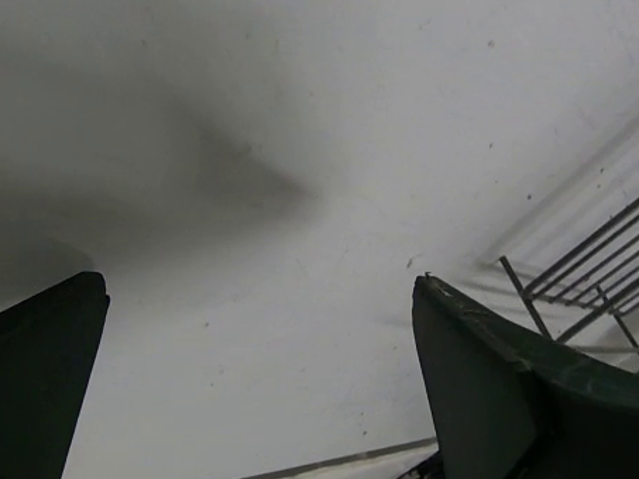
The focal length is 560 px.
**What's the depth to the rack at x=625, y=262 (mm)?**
roughly 389 mm

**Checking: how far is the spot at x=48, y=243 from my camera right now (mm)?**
roughly 133 mm

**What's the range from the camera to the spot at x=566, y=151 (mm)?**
roughly 227 mm

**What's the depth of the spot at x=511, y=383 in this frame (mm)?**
roughly 89 mm

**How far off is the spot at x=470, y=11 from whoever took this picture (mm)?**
roughly 142 mm

